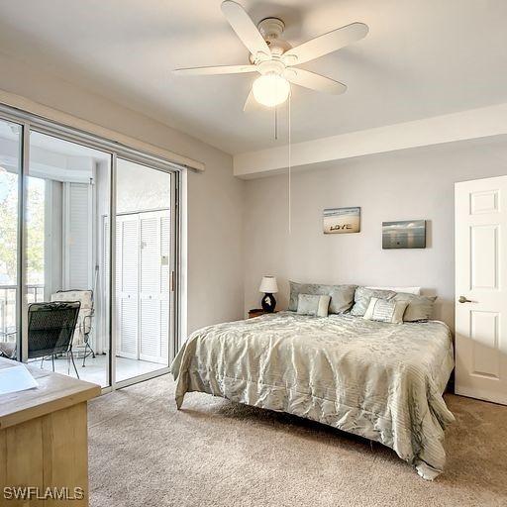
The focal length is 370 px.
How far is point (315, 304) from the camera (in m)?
3.98
